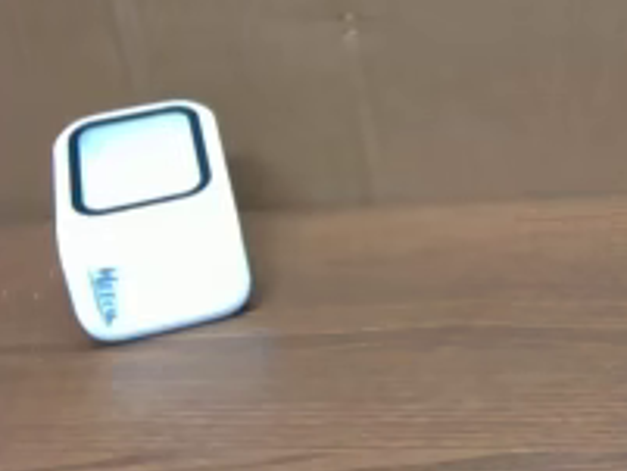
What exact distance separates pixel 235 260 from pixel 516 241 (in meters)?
0.160

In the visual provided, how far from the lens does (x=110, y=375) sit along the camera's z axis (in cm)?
52.4

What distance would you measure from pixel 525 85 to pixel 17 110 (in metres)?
0.340

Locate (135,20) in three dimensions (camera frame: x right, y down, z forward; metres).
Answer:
(-0.106, -0.134, 0.659)

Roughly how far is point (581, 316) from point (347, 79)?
228 mm

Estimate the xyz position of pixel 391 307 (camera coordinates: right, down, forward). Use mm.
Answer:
(43, 38, 535)

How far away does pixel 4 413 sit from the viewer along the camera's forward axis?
1.683 feet

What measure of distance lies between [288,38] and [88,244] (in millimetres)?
185

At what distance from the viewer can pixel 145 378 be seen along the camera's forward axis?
517 millimetres

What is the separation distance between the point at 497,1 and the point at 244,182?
210mm

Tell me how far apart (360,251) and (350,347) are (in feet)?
0.361

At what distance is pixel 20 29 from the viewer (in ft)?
2.256

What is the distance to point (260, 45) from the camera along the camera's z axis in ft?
2.100

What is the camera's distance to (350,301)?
54.8cm

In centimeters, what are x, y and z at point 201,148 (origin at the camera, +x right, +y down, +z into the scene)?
(-5.8, -4.8, 57.5)

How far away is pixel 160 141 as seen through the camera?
1.914 ft

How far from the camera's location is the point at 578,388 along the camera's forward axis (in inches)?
17.08

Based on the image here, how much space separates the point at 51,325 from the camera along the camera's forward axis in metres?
0.588
